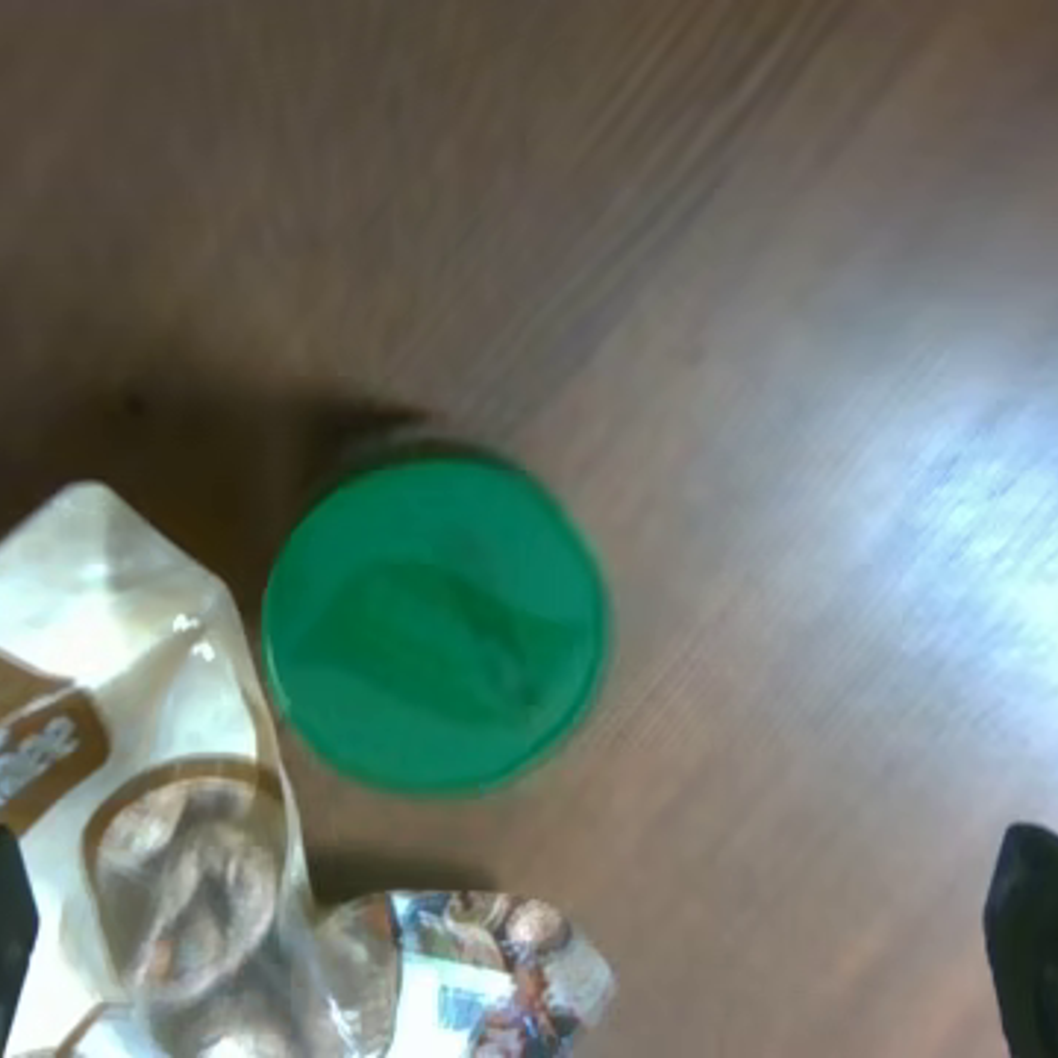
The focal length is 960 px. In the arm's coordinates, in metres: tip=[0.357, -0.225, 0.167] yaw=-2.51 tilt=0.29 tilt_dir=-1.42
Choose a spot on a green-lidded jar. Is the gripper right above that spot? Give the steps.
Green-lidded jar: at (439, 603)
Where the gripper would land: (456, 631)
Gap right in the image ≈ -0.004 m
Gap up in the image ≈ 0.005 m
Image right, in the arm's axes = (cos(yaw), sin(yaw)) = (cos(-2.51), sin(-2.51)) = (-0.807, -0.590)
Image up, in the arm's axes = (-sin(yaw), cos(yaw)) = (0.590, -0.807)
Move = gap right · image right + gap up · image up = -0.004 · (-0.807, -0.590) + 0.005 · (0.590, -0.807) = (0.006, -0.002) m
New position = tip + move = (0.357, -0.225) + (0.006, -0.002) = (0.363, -0.227) m
Length of the move = √(0.006² + (-0.002)²) = 0.006 m
Lined up (within 0.02 m)? 0.006 < 0.02, so yes
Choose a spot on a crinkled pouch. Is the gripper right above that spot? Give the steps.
Crinkled pouch: at (51, 715)
Where the gripper would land: (456, 631)
Gap right in the image ≈ -0.094 m
Gap up in the image ≈ -0.034 m
Image right, in the arm's axes = (cos(yaw), sin(yaw)) = (cos(-2.51), sin(-2.51)) = (-0.807, -0.590)
Image up, in the arm's axes = (-sin(yaw), cos(yaw)) = (0.590, -0.807)
Move = gap right · image right + gap up · image up = -0.094 · (-0.807, -0.590) + (-0.034) · (0.590, -0.807) = (0.056, 0.083) m
New position = tip + move = (0.357, -0.225) + (0.056, 0.083) = (0.413, -0.142) m
Length of the move = √(0.056² + 0.083²) = 0.100 m
Lined up (within 0.02 m)? 0.100 ≥ 0.02, so no
